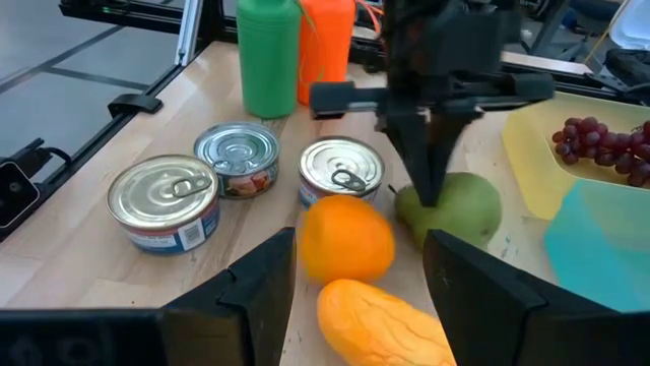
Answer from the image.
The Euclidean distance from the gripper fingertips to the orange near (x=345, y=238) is 13 cm.
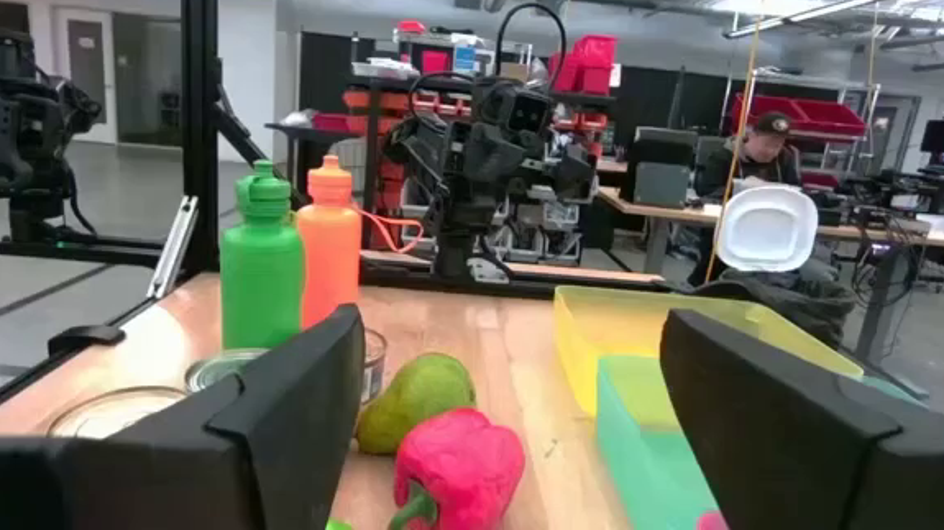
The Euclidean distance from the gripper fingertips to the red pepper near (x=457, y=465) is 23 cm.
